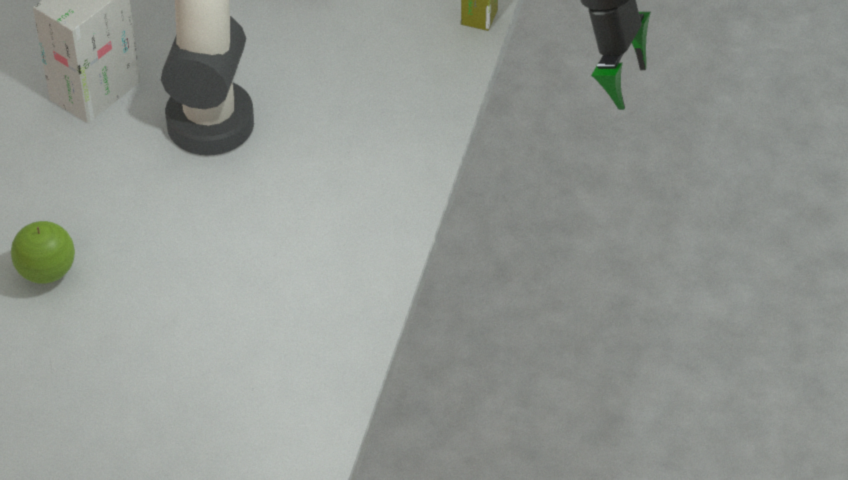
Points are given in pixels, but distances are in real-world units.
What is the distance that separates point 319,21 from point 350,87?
0.441 ft

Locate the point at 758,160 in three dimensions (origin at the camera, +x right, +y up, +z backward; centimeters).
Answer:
(60.5, 14.4, -382.4)

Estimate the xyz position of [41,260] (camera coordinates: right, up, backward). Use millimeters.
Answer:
(-456, -24, -2522)

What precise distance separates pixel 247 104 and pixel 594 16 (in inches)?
20.10

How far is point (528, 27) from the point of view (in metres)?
4.05

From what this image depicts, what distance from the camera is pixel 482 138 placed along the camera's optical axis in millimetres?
3857

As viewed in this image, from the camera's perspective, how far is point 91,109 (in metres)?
2.74

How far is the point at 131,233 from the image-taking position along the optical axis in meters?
2.63

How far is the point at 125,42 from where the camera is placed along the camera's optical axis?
2729 millimetres

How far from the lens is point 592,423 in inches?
135.35

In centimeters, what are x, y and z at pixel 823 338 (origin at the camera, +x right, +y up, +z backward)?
(67.1, -16.6, -355.5)

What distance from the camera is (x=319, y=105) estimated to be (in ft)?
9.10

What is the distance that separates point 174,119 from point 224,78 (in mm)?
129

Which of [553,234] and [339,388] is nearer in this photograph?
[339,388]

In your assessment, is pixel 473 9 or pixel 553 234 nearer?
pixel 473 9

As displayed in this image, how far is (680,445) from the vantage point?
134.25 inches

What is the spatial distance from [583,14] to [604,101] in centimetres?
23.7

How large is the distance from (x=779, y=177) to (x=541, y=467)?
776 millimetres

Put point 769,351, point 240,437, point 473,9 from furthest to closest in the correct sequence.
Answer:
point 769,351 → point 473,9 → point 240,437

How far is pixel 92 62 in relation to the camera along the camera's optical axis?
2.69 metres

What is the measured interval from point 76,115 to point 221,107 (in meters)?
0.21

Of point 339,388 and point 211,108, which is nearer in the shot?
point 339,388

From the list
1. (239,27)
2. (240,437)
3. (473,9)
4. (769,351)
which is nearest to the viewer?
(240,437)
